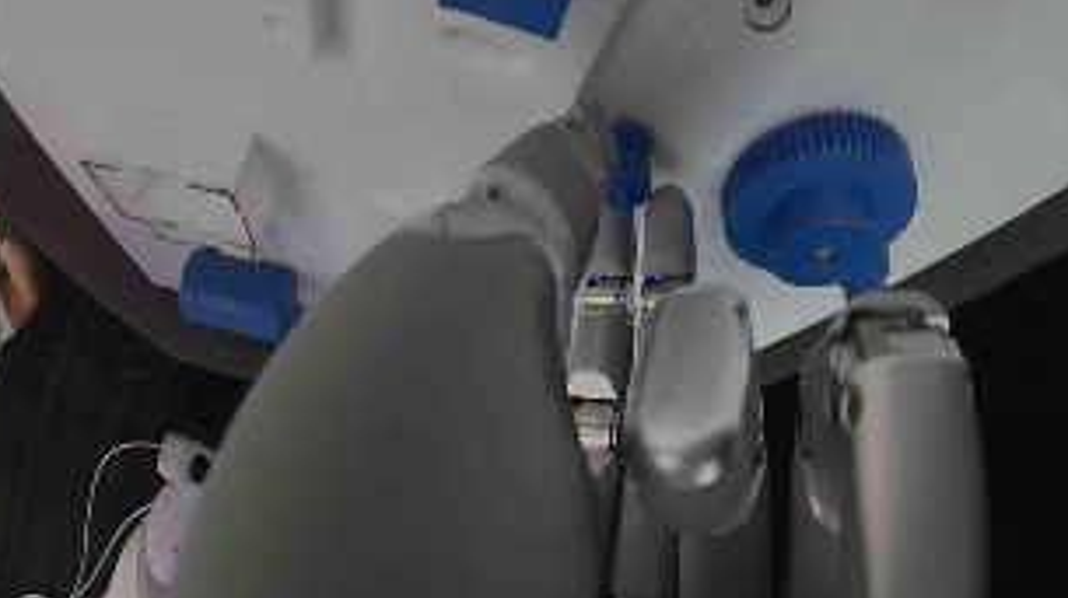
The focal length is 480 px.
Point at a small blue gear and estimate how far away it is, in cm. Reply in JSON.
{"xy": [821, 197], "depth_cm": 11.3}
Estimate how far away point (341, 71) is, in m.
0.117
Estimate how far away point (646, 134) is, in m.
0.124
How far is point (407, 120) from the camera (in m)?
0.131
